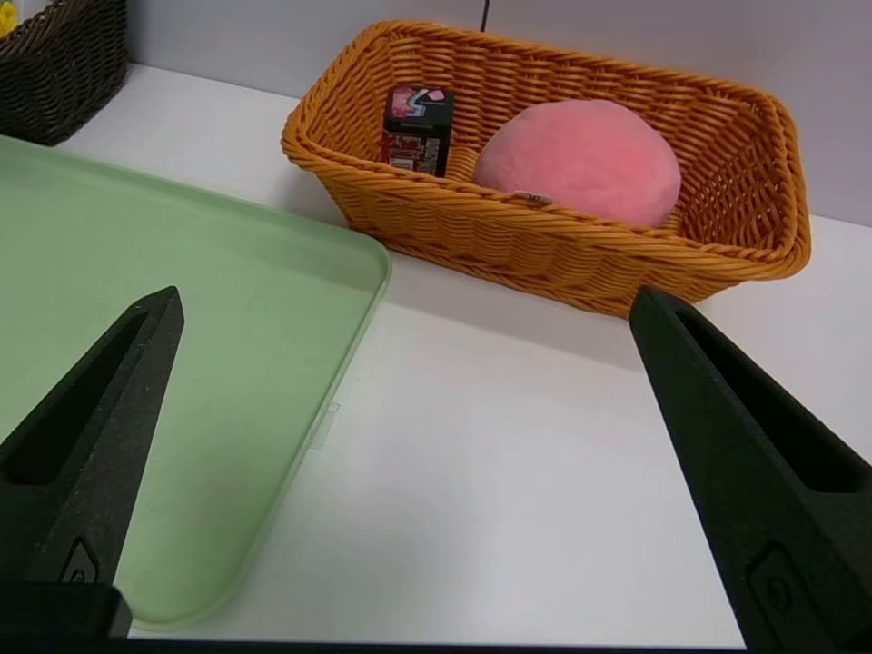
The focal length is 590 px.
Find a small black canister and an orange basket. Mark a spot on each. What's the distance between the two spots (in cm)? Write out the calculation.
Small black canister: pixel (417, 127), depth ≈ 34.6 cm
Orange basket: pixel (758, 136), depth ≈ 37.9 cm
Difference in the image plane ≈ 22.4 cm
Depth difference = 37.9 - 34.6 = 3.3 cm
Distance = √(difference in the image plane² + depth difference²) = √(22.4² + 3.3²) = 22.6 cm
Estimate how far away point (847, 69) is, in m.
0.375
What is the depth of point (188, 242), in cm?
40.8
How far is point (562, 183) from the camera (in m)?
0.323
